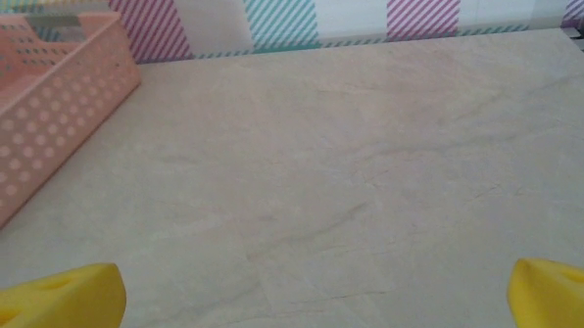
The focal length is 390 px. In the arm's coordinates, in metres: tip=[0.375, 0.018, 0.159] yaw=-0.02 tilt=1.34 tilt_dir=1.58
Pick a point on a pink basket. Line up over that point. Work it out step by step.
Pink basket: pixel (49, 96)
Where the gripper would land: below the picture
Gap right in the picture ≈ -0.243 m
Gap up in the picture ≈ 0.234 m
Picture right, in the arm's axes = (cos(yaw), sin(yaw)) = (cos(-0.02), sin(-0.02)) = (1.000, -0.020)
Picture up, in the arm's axes = (-sin(yaw), cos(yaw)) = (0.020, 1.000)
Move = gap right × picture right + gap up × picture up = -0.243 × (1.000, -0.020) + 0.234 × (0.020, 1.000) = (-0.238, 0.239) m
Goal = tip + move = (0.375, 0.018) + (-0.238, 0.239) = (0.137, 0.257) m
Distance to move = √((-0.238)² + 0.239²) = 0.337 m
Lined up before moving (within 0.02 m)? 0.337 ≥ 0.02, so no
